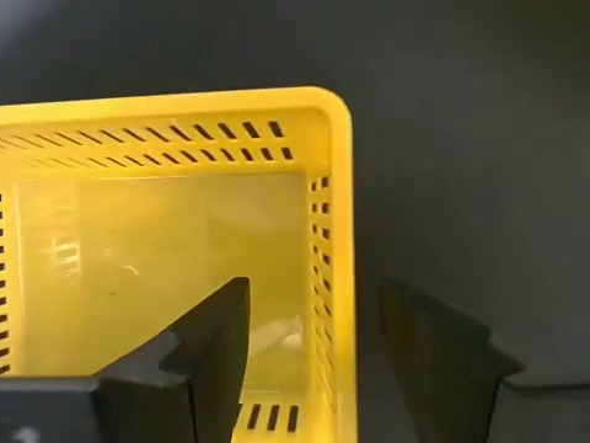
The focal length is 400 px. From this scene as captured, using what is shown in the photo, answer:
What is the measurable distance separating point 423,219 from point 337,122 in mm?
72

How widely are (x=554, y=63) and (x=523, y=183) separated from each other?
45mm

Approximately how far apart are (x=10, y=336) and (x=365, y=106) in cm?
18.1

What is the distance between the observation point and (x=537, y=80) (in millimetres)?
150

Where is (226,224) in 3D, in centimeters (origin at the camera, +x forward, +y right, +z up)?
(16.3, -2.8, -0.1)

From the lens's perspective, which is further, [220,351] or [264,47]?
[264,47]

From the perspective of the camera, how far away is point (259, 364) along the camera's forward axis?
16.5cm

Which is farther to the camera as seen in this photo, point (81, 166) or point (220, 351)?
point (81, 166)

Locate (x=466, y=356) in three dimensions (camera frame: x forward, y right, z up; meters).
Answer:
(0.067, 0.028, -0.022)

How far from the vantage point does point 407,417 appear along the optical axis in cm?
16.0

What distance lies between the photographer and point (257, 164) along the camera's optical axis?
0.149 m

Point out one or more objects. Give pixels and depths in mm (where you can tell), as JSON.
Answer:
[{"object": "yellow basket", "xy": [116, 246], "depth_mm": 168}, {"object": "side wall", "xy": [336, 284]}]

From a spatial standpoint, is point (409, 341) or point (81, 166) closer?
point (409, 341)

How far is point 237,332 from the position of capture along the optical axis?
8.6 centimetres

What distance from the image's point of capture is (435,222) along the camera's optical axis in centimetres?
15.5

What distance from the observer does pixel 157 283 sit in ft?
0.548

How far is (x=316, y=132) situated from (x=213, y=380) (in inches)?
2.95

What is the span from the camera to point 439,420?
0.075m
